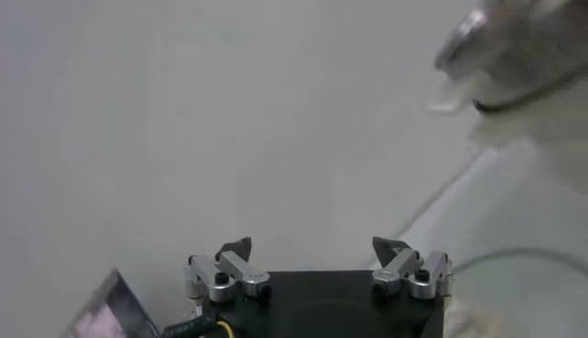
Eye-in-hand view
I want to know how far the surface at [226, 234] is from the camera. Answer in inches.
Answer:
28.4 inches, roughly.
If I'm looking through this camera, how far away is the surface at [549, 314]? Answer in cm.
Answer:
Looks like 27.6 centimeters.
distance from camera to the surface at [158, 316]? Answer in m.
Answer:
The camera is 0.790 meters from the surface at [158, 316].
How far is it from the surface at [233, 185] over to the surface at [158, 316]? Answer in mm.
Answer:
Close to 424 millimeters.
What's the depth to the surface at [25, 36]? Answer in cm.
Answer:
Its depth is about 69.1 centimeters.
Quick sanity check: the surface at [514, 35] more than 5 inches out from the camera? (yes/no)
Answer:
yes
